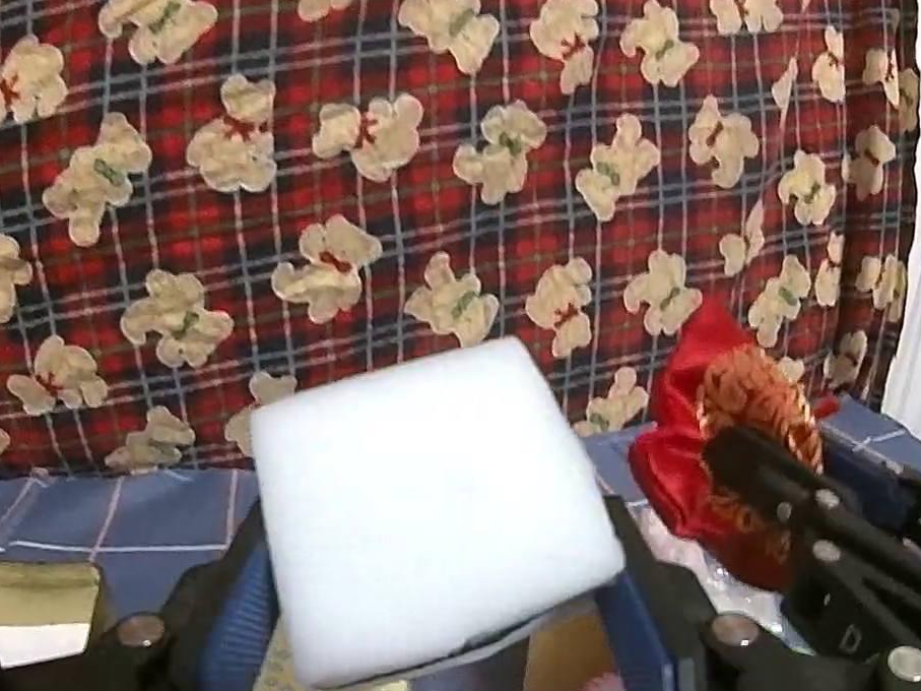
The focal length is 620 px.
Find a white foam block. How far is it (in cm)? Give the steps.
Position in the image: (431, 498)
Endpoints: (271, 556), (591, 465)
Apparent size = √((591 − 271)² + (556 − 465)²) = 333 px
Real size ≈ 5.6 cm
Distance from the camera = focal length × real size ÷ apparent size = 620 × 5.6 ÷ 333 = 10.4 cm
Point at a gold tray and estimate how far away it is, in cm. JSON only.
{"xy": [24, 585], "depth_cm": 24.3}
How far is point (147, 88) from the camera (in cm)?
33.1
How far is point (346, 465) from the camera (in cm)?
10.4
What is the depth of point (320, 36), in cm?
35.5
